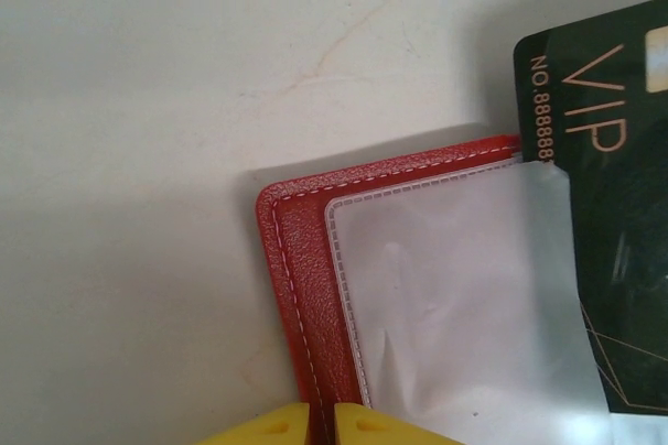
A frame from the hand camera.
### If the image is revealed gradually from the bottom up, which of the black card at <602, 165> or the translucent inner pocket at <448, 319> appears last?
the black card

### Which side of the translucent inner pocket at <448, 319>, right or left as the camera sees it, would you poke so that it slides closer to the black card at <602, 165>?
left

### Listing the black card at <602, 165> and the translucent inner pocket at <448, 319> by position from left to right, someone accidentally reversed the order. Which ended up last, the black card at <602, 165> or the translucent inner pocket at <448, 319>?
the translucent inner pocket

